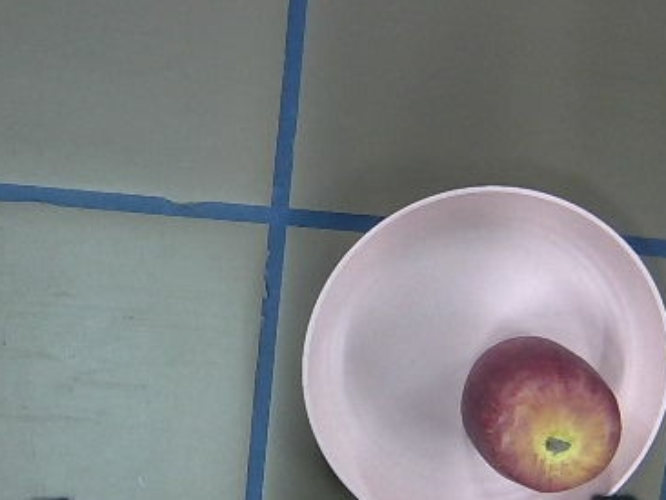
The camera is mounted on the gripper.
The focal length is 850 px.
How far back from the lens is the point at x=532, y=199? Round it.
45 centimetres.

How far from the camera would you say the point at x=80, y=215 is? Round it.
47 centimetres.

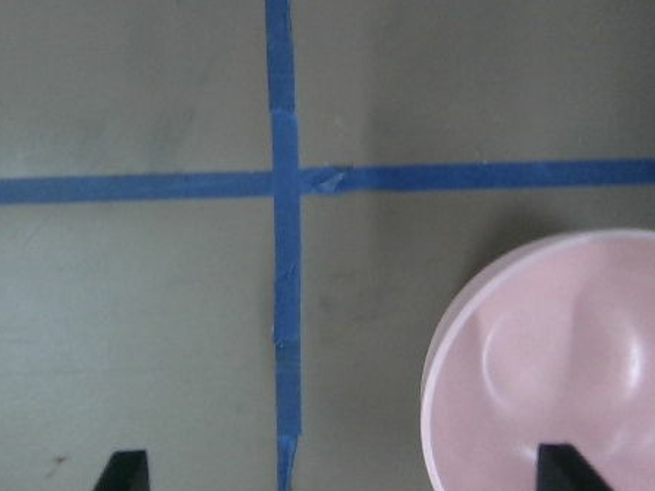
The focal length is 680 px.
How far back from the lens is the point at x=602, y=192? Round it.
26 centimetres.

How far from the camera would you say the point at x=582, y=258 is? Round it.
25 centimetres.

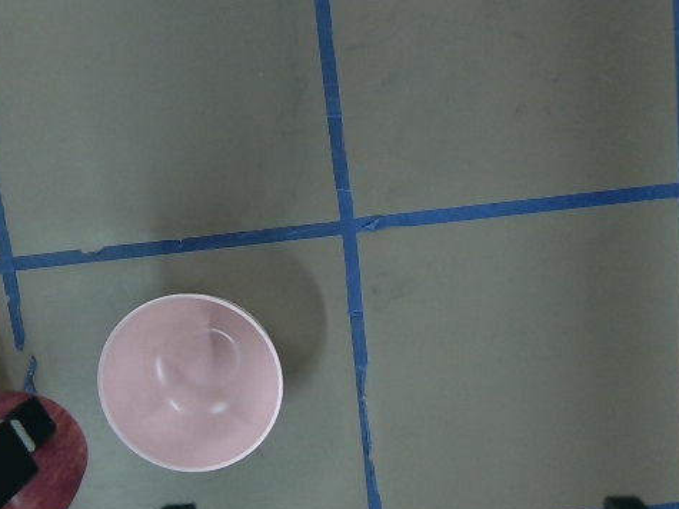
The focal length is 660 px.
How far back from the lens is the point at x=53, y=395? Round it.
48 centimetres.

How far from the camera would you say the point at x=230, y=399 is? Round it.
48 centimetres.

